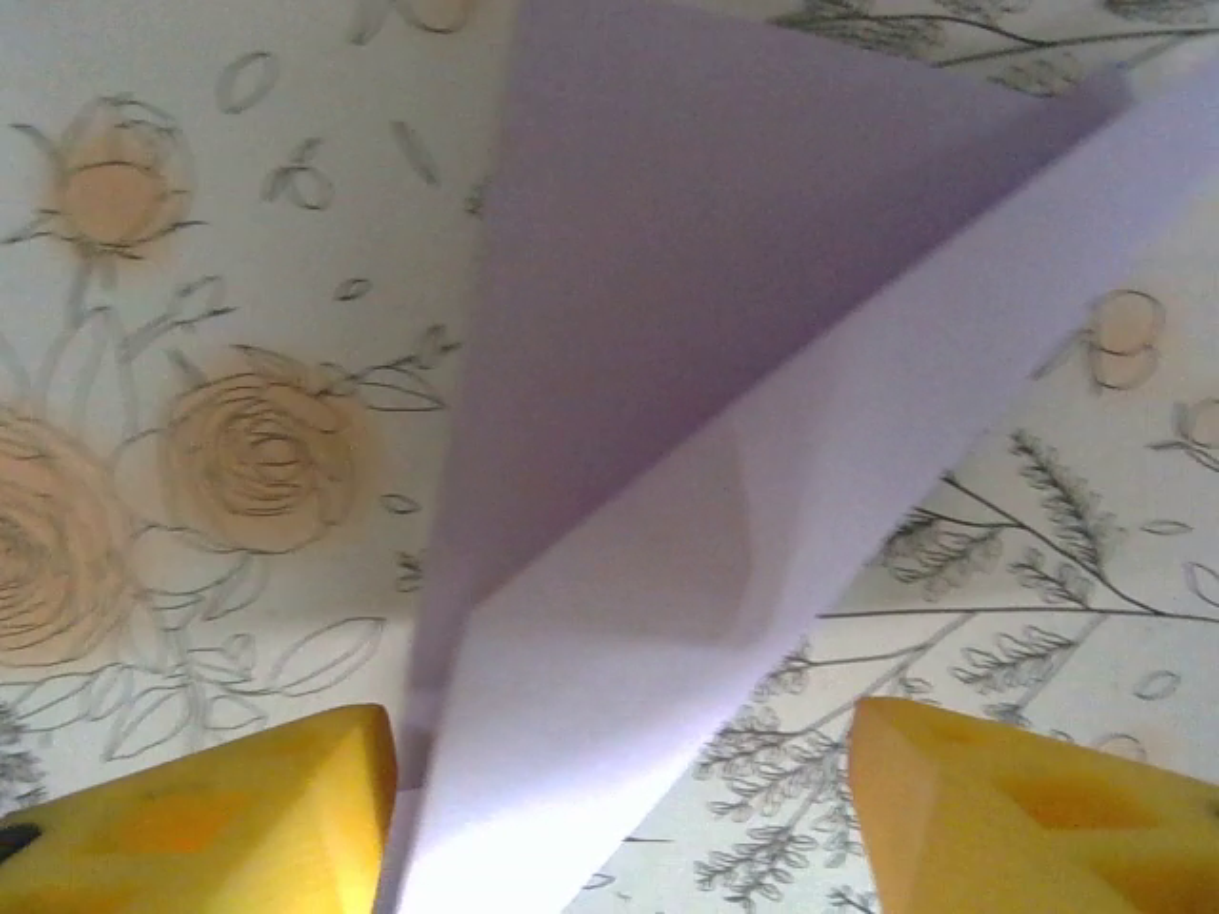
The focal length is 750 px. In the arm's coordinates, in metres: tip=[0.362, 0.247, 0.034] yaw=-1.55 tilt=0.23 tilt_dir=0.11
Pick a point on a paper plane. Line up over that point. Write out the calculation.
Paper plane: at (734, 362)
Where the gripper would land: (625, 674)
Offset right in the picture ≈ 0.015 m
Offset up in the picture ≈ 0.046 m
Picture right, in the arm's axes = (cos(yaw), sin(yaw)) = (cos(-1.55), sin(-1.55)) = (0.021, -1.000)
Picture up, in the arm's axes = (-sin(yaw), cos(yaw)) = (1.000, 0.021)
Move = offset right × picture right + offset up × picture up = 0.015 × (0.021, -1.000) + 0.046 × (1.000, 0.021) = (0.046, -0.014) m
Target = tip + move = (0.362, 0.247) + (0.046, -0.014) = (0.408, 0.233) m
Length of the move = √(0.046² + (-0.014)²) = 0.048 m
Lined up before the move (within 0.02 m)? 0.048 ≥ 0.02, so no
